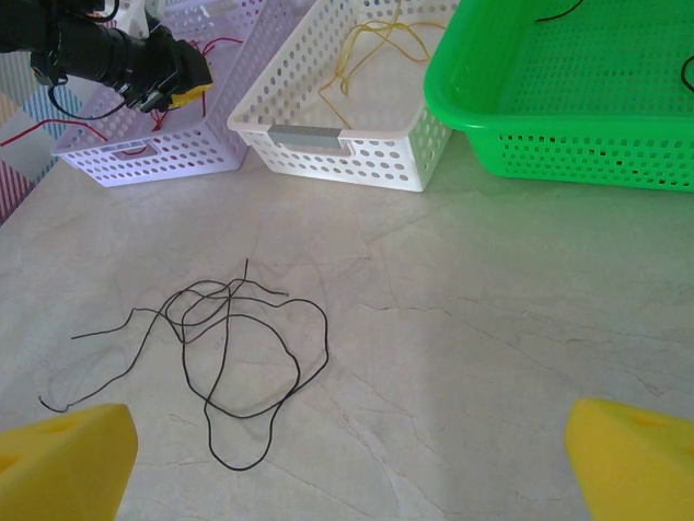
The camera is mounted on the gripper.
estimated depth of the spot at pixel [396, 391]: 316 millimetres
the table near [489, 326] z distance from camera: 319 millimetres
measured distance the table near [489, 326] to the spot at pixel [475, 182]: 143 millimetres
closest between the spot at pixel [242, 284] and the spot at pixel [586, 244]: the spot at pixel [586, 244]
